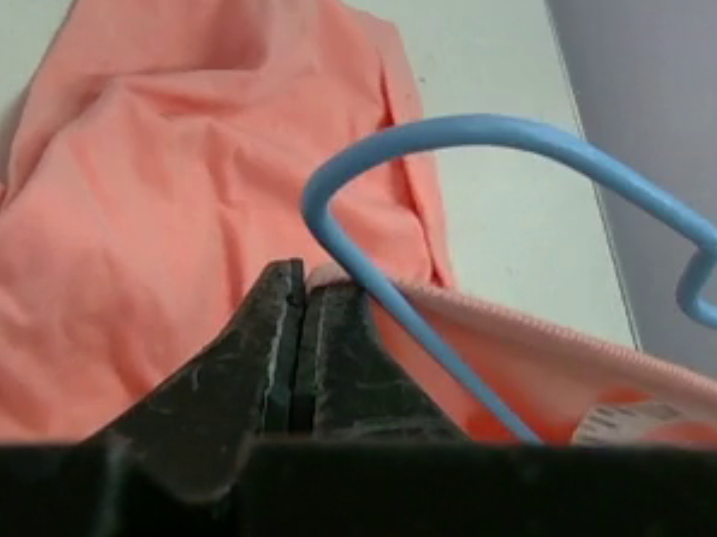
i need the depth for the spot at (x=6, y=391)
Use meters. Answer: Looks like 0.345 meters.
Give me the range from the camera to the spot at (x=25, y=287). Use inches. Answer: Looks like 13.6 inches.
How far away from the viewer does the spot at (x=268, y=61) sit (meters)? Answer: Roughly 0.453 meters.
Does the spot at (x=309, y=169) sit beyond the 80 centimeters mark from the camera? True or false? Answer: False
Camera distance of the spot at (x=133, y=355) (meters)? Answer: Looks like 0.386 meters.
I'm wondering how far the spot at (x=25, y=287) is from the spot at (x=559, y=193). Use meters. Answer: Estimated: 0.451 meters.
